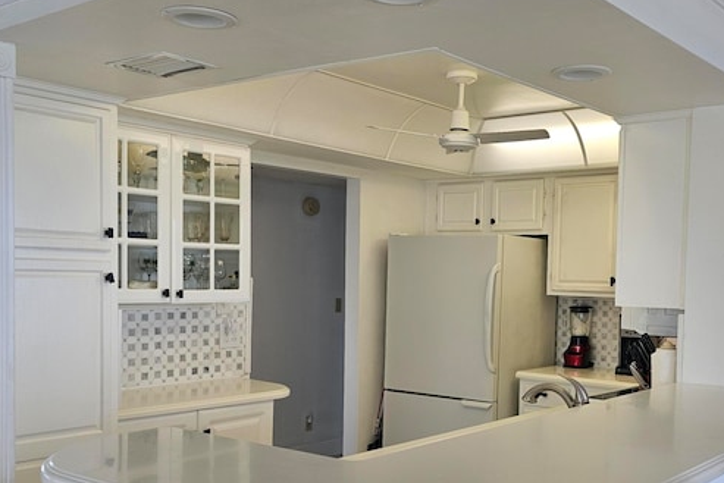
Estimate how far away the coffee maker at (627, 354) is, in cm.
494.3
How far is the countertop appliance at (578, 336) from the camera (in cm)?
507.8
